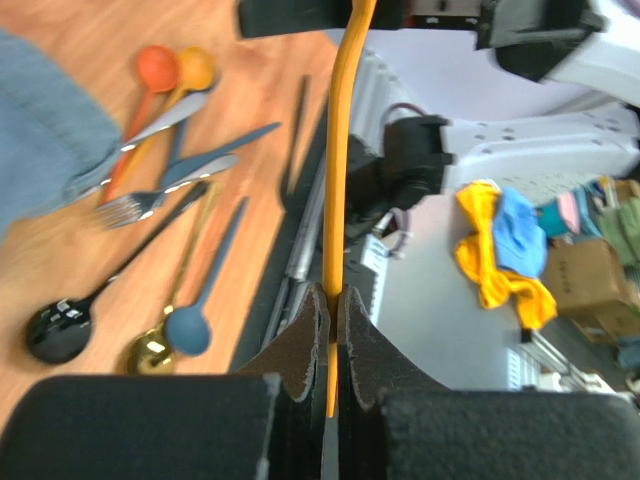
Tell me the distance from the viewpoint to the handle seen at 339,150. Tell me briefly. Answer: It's roughly 12.0 centimeters from the lens.
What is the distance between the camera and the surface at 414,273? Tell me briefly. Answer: About 61.9 centimeters.
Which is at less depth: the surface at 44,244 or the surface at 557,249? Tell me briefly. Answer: That's the surface at 44,244.
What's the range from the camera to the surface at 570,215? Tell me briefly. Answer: Somewhere near 350.3 centimeters.
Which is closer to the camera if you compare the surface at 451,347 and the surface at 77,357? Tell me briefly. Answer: The surface at 77,357 is closest.
